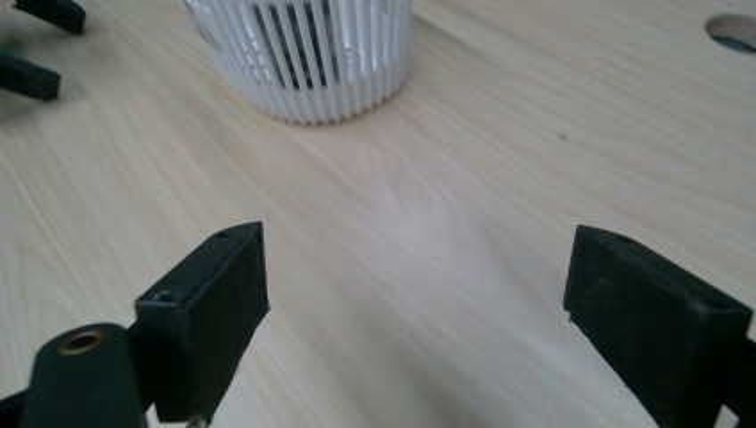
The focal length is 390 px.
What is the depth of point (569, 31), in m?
0.29
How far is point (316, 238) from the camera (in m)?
0.21
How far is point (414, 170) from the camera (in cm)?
22.7
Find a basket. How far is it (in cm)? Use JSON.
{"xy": [312, 54], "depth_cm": 20.1}
